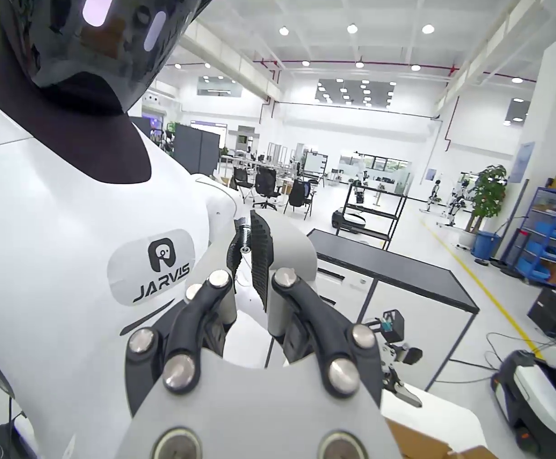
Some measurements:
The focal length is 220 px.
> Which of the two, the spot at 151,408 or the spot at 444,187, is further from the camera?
The spot at 444,187
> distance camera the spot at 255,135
20.5 ft
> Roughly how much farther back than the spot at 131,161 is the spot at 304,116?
20.2 ft
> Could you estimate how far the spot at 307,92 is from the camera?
20.9 ft
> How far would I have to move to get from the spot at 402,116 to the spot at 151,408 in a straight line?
24.7 ft
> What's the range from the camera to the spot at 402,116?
19.6 ft
